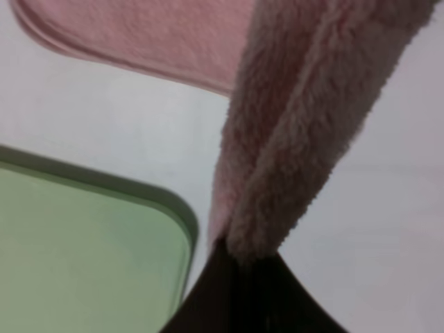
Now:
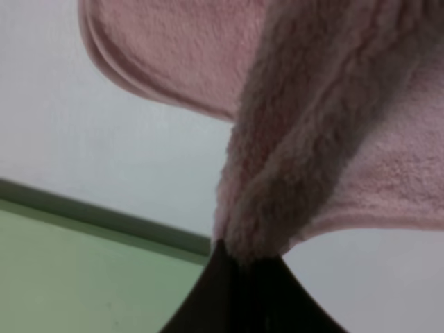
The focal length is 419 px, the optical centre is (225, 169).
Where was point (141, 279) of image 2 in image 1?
[85, 223]
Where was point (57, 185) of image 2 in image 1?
[6, 138]
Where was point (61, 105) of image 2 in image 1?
[2, 65]
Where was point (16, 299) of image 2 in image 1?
out of view
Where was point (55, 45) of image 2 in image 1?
out of view
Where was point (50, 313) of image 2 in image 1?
[13, 260]
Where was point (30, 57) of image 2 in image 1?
out of view
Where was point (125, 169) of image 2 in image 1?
[58, 121]
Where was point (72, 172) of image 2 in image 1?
[17, 125]
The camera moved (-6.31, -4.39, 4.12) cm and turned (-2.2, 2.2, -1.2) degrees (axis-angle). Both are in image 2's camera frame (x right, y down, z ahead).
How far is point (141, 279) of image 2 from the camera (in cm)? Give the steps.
In image 1: (85, 223)
Lens distortion: small
Corrected for the turn = (85, 223) rotated by (2.2, -2.2, 1.2) degrees = (67, 204)
Parallax in y = 204 - 279 = -75 px
Pixels from centre = 204 - 169 = 35 px
Depth = (focal length * move down - pixels from centre * move ahead) / parallax = (419 * (-4.39) - 35 * 4.12) / (-75) = (-1839.41 - 144.2) / (-75) = -1983.61 / (-75) = 26.4 cm
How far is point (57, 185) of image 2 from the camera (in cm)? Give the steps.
In image 1: (6, 138)
Lens distortion: small
Corrected for the turn = (6, 138) rotated by (2.2, -2.2, 1.2) degrees = (-15, 116)
Parallax in x = -15 - 57 = -72 px
Pixels from centre = -15 - 225 = -240 px
Depth = (focal length * move right - pixels from centre * move ahead) / parallax = (419 * (-6.31) - (-240) * 4.12) / (-72) = (-2643.89 - (-988.8)) / (-72) = -1655.09 / (-72) = 23.0 cm
